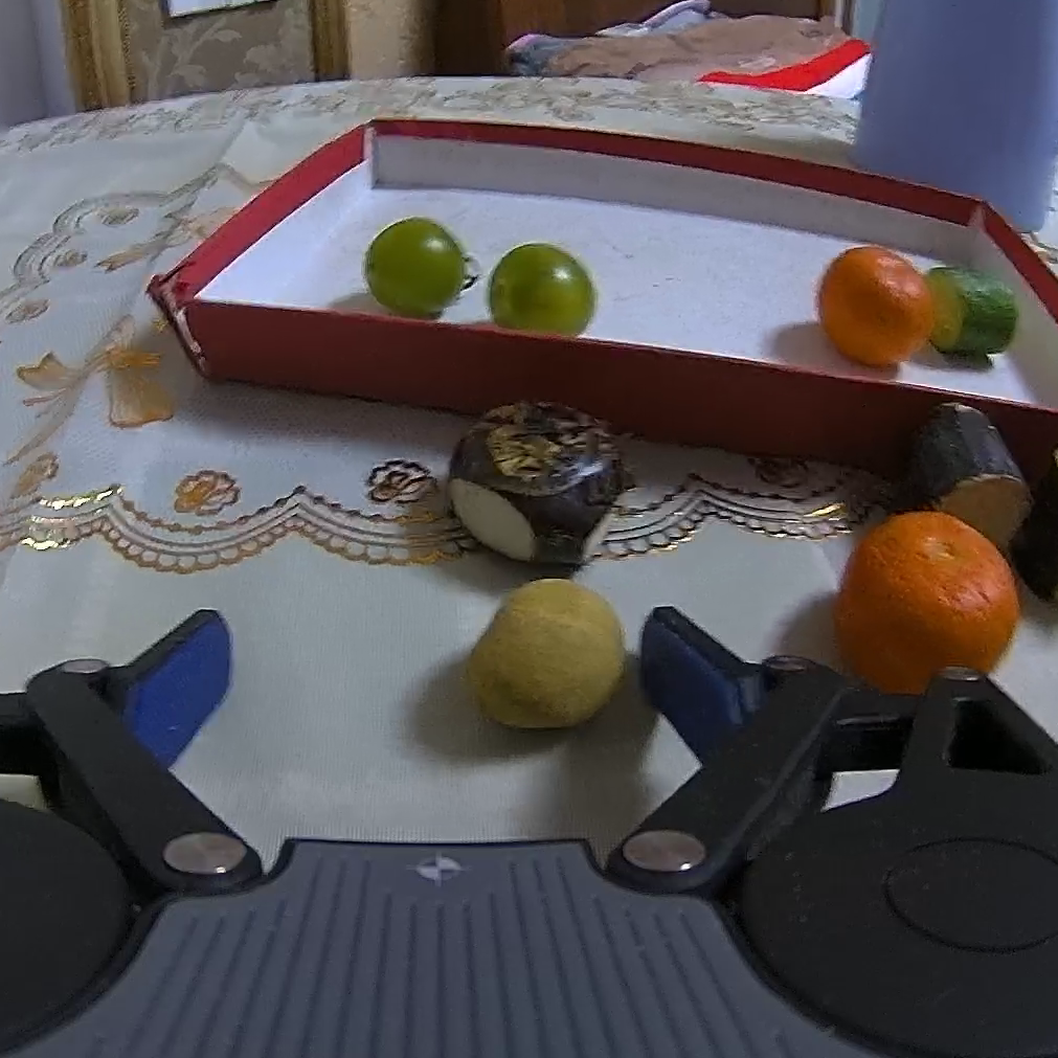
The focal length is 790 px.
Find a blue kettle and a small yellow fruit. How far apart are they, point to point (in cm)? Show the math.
Blue kettle: pixel (975, 94), depth: about 35.2 cm
Small yellow fruit: pixel (545, 666), depth: about 13.5 cm
Gap in the image plane: about 38.8 cm
Depth gap = 35.2 - 13.5 = 21.7 cm
Total distance = sqrt(gap in the image plane^2 + depth gap^2) = sqrt(38.8^2 + 21.7^2) = 44.5 cm
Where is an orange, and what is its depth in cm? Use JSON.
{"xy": [928, 595], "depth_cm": 13.2}
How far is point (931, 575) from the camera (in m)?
0.135
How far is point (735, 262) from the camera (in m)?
0.310
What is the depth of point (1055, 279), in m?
0.242
